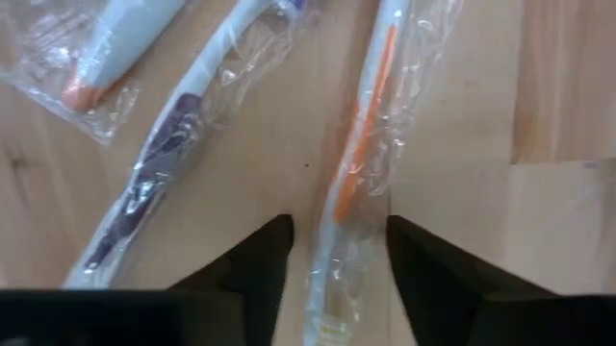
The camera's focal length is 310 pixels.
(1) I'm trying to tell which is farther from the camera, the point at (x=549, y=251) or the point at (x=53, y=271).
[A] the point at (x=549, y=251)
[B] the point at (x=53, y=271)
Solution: A
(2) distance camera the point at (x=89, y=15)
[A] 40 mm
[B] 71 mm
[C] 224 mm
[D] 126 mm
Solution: B
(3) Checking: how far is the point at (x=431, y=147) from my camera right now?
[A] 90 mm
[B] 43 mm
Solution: A
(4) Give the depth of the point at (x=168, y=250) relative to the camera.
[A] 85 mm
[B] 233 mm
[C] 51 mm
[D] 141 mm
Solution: A
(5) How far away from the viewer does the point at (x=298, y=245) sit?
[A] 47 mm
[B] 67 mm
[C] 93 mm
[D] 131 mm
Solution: C
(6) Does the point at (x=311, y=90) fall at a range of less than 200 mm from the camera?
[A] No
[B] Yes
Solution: B
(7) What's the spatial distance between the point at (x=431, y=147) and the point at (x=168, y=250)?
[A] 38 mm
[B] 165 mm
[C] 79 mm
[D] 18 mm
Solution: C
